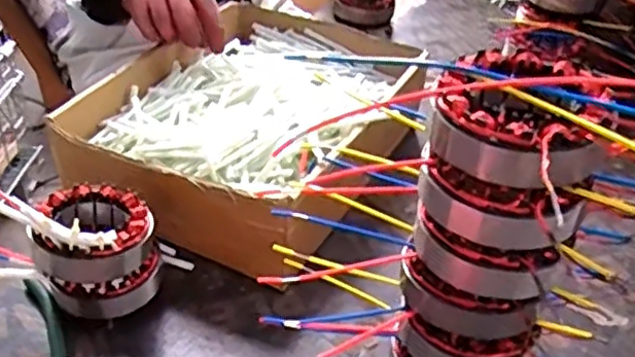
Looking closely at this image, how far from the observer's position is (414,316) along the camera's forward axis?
16.80 inches

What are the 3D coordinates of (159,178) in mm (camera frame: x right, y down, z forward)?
(-127, 0, 537)

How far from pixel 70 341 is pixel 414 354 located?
9.72 inches

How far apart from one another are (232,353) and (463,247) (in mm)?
204

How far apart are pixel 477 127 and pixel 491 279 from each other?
9.8 centimetres

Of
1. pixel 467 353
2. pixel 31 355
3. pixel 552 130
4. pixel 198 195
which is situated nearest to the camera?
pixel 552 130

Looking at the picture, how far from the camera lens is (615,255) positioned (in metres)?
0.614

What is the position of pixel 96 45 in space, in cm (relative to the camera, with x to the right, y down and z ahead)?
(-34.0, -20.4, 102.8)

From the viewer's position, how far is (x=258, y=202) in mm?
491

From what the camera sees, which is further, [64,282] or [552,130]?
[64,282]

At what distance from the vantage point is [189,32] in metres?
0.661

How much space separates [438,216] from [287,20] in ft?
1.521

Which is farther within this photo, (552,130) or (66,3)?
(66,3)

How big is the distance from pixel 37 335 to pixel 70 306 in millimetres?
34

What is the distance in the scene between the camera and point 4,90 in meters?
1.298

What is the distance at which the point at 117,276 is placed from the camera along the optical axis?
1.537ft

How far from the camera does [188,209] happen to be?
0.540 m

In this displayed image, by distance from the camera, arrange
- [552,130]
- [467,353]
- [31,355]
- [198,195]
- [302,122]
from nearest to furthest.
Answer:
[552,130] → [467,353] → [31,355] → [198,195] → [302,122]

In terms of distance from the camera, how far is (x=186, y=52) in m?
0.694

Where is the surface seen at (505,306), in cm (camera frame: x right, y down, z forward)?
(10.6, 7.3, 39.4)

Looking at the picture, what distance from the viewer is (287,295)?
540 mm

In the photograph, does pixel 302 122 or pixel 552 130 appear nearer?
pixel 552 130

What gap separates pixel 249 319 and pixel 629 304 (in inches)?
11.91
